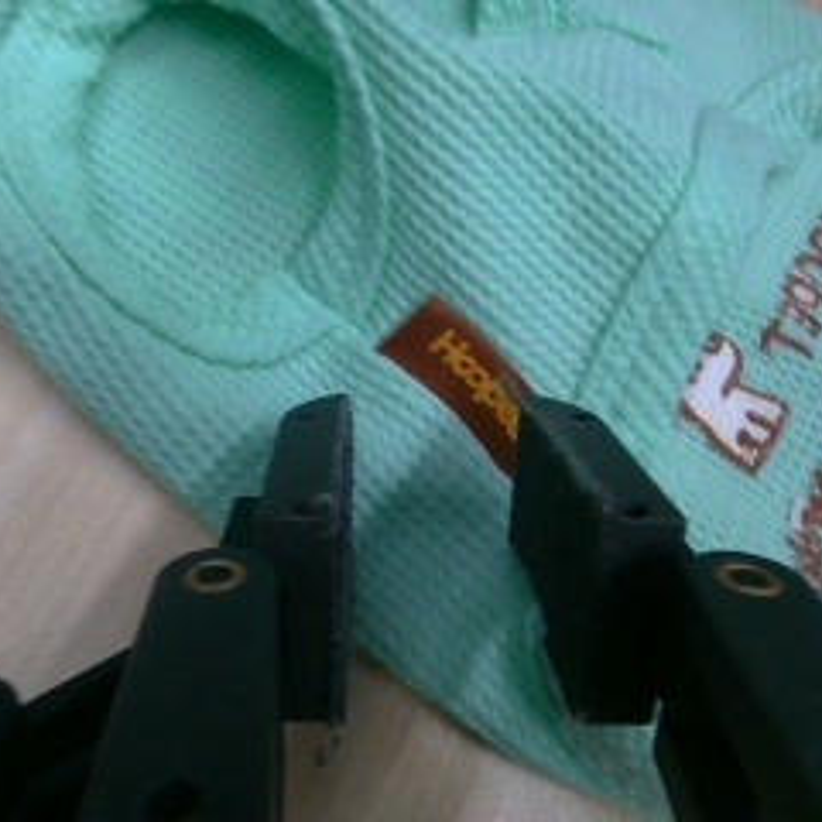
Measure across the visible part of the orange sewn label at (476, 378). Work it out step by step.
Real size ~ 1.0 cm
Endpoints: (450, 405), (501, 354)
Apparent size = sqrt((501 - 450)**2 + (405 - 354)**2) = 72 px
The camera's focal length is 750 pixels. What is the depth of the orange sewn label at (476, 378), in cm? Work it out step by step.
Distance from the camera = focal length * real size / apparent size = 750 * 1.0 / 72 = 10.4 cm
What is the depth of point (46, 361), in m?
0.104
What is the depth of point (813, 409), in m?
0.115
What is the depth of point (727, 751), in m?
0.061
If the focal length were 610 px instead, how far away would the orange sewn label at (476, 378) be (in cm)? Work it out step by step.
Distance from the camera = focal length * real size / apparent size = 610 * 1.0 / 72 = 8.5 cm
